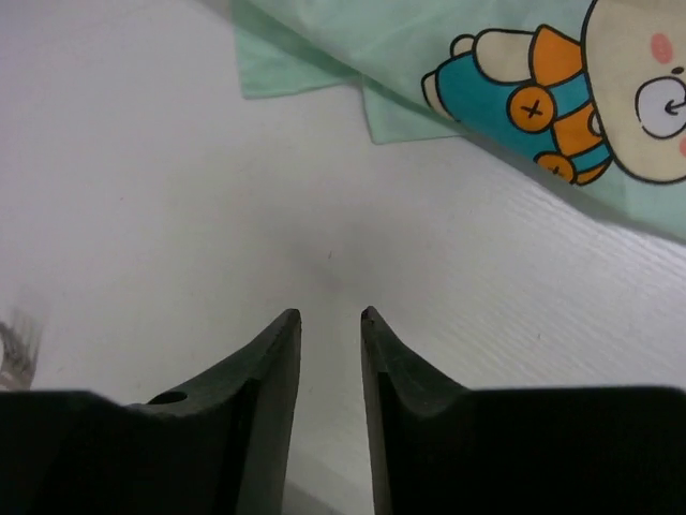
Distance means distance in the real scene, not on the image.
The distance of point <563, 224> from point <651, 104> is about 5.1cm.
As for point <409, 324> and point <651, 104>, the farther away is point <409, 324>.
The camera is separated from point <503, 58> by 15.4cm.
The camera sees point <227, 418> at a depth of 6.1cm.
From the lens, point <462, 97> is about 16.3cm away.
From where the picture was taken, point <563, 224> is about 17.2cm away.
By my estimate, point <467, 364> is 18.7cm from the camera.
